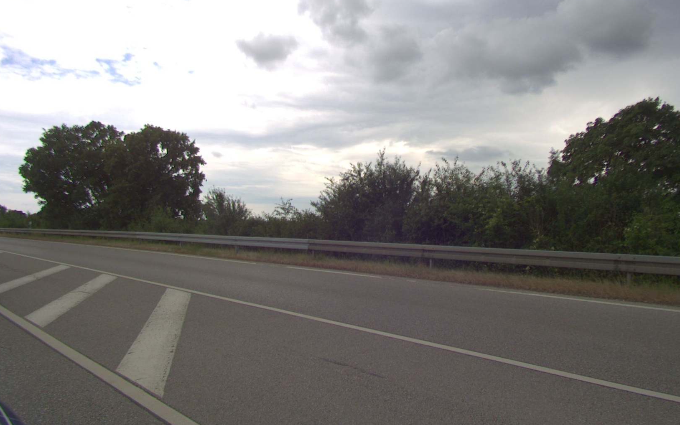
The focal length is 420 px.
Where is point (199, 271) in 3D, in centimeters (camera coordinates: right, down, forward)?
(-379, 156, 1120)

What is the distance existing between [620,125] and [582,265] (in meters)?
24.0

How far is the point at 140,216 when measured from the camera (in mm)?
29647

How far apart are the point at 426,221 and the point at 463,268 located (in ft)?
5.49

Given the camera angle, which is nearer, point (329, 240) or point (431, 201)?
point (431, 201)

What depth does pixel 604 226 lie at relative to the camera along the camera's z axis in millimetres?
9972

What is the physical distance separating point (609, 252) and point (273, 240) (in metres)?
9.40

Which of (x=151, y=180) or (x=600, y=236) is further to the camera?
(x=151, y=180)

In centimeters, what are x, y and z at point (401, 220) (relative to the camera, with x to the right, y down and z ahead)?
(187, 24, 1269)

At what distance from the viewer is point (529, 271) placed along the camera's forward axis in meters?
9.67

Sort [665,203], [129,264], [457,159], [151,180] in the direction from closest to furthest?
1. [665,203]
2. [457,159]
3. [129,264]
4. [151,180]

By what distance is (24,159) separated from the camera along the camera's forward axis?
33151mm

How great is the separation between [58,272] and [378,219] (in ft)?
30.0

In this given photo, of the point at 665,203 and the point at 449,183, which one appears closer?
the point at 665,203

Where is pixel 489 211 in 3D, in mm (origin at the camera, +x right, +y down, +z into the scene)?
(3775, -28, 10587)

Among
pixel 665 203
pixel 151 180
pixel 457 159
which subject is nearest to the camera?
pixel 665 203

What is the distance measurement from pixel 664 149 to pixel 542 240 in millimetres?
21020

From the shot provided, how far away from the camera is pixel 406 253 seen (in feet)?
34.6

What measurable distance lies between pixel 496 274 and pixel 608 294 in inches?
138

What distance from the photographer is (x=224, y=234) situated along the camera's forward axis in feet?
60.8

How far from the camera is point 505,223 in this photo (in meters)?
10.1

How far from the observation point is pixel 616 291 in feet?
24.2

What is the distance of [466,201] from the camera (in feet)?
38.1
